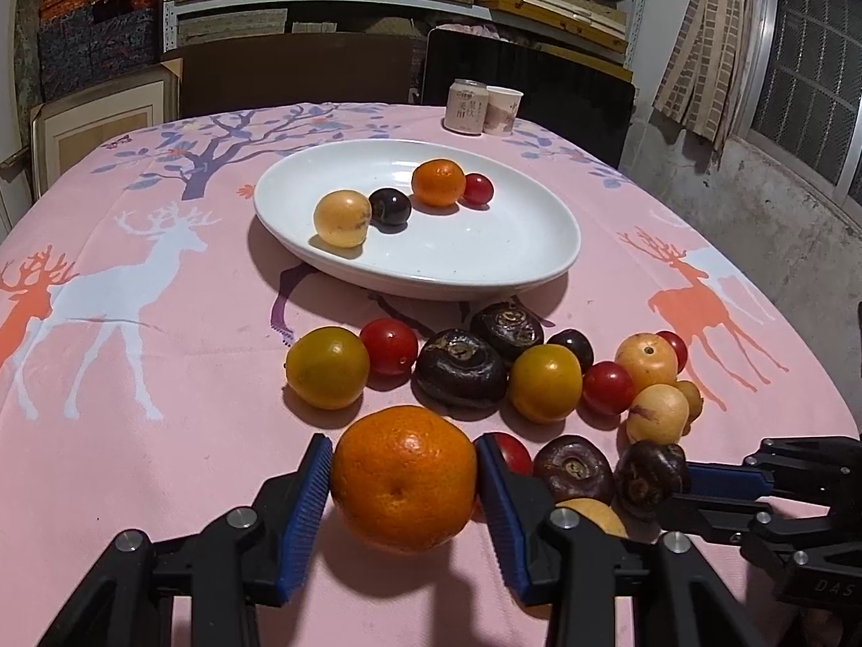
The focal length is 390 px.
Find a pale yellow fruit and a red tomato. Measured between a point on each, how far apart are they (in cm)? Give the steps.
Pale yellow fruit: pixel (342, 215), depth ≈ 23.6 cm
Red tomato: pixel (392, 344), depth ≈ 18.7 cm
Offset in the image plane ≈ 8.9 cm
Depth offset = 23.6 − 18.7 = 4.9 cm
Straight-line distance = √(offset in the image plane² + depth offset²) = √(8.9² + 4.9²) = 10.2 cm
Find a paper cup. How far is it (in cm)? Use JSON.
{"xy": [504, 100], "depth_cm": 54.0}
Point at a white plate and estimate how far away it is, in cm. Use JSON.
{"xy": [514, 246], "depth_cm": 29.8}
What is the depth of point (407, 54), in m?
1.124
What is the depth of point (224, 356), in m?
0.193
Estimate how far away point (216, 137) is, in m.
0.449
